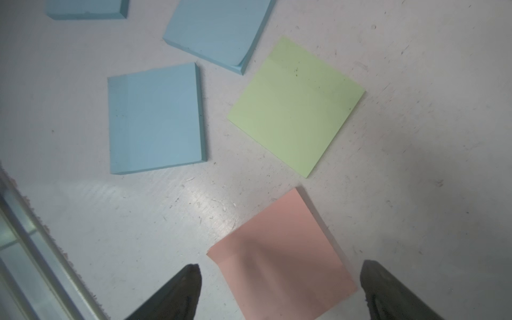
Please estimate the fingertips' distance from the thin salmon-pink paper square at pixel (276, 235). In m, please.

The gap is 0.037 m.

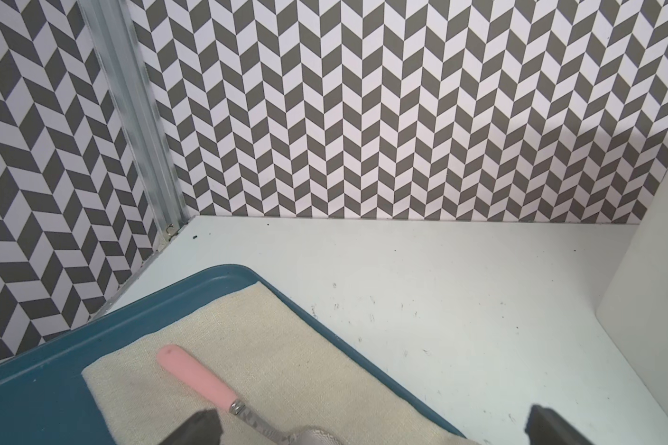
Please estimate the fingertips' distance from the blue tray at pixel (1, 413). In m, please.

The gap is 0.293 m.

